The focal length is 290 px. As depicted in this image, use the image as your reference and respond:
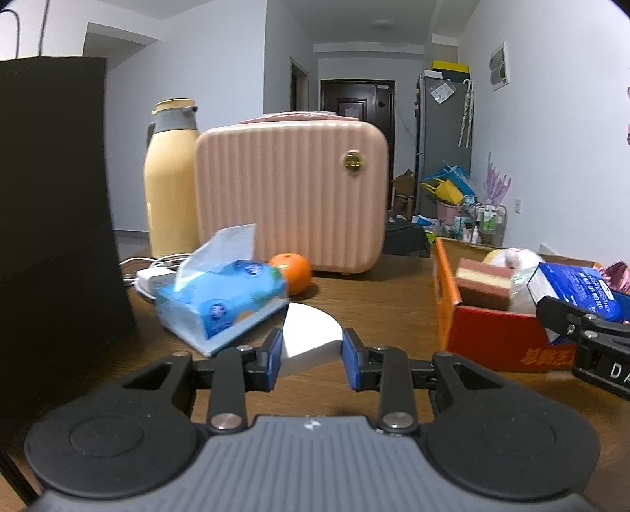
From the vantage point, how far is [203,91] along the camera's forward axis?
241.9 centimetres

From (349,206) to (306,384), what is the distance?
0.26 meters

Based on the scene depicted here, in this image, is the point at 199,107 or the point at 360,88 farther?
the point at 360,88

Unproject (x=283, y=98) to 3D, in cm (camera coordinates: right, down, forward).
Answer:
(-32.7, -178.9, 284.0)

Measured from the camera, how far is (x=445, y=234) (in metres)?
2.44

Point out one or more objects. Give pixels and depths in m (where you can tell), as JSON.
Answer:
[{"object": "yellow thermos", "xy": [168, 184], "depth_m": 0.475}, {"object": "pink ribbed case", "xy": [291, 196], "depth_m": 0.425}, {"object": "light blue tissue pack", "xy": [221, 299], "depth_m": 0.285}, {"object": "orange fruit", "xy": [291, 272], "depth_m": 0.387}, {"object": "tall black bag", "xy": [55, 204]}, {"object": "wooden table", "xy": [373, 299], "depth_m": 0.401}]

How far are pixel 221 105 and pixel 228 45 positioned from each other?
0.66 metres

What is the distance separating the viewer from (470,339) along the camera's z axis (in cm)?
24.2

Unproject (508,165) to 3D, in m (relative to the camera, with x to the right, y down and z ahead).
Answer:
(1.377, -0.692, 1.662)

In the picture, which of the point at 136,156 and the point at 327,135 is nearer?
the point at 327,135

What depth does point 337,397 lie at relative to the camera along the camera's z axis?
236mm

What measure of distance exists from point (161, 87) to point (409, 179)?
3.39 m

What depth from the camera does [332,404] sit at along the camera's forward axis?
8.98 inches

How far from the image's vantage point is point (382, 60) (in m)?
3.75

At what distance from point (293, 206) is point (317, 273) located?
11.9cm

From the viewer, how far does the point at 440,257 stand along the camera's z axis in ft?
1.21

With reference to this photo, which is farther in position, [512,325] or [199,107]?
[199,107]

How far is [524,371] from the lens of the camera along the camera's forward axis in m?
0.23
